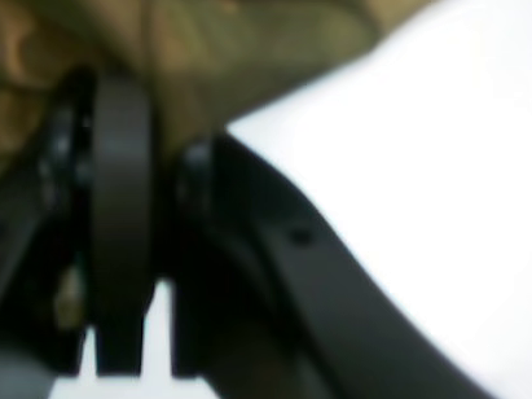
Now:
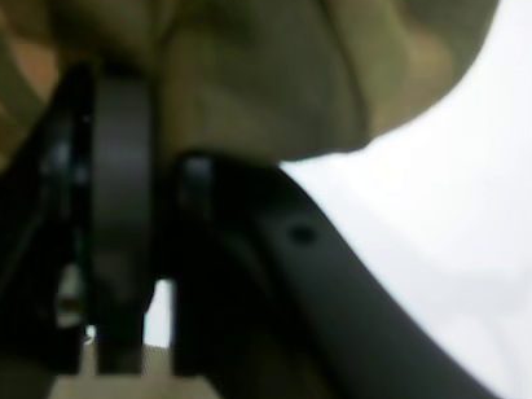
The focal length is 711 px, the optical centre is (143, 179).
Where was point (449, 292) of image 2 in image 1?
out of view
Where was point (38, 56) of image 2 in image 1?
hidden
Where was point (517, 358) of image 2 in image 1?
out of view
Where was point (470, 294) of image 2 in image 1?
out of view
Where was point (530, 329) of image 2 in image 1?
out of view
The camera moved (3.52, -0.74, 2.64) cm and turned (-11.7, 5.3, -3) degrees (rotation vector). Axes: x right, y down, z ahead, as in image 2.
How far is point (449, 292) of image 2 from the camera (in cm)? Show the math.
Match in image 1: out of view, so can't triangulate
Depth ≈ 18.1 cm
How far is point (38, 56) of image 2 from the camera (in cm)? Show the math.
Match in image 1: hidden, so can't triangulate
Depth ≈ 13.3 cm
